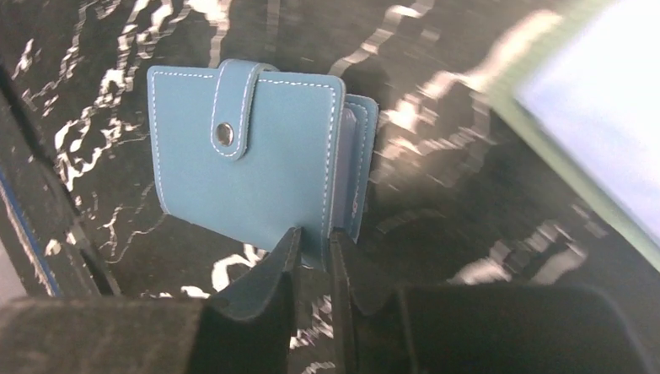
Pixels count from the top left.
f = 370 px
the surface at [40, 290] observed depth ... 32.6 centimetres
the surface at [529, 271] depth estimate ... 12.9 centimetres
the surface at [609, 64] depth from viewpoint ... 10.3 centimetres
estimated depth of the surface at [16, 24] ... 25.7 centimetres
spatial distance the surface at [40, 290] to the surface at [432, 29] ... 39.2 centimetres
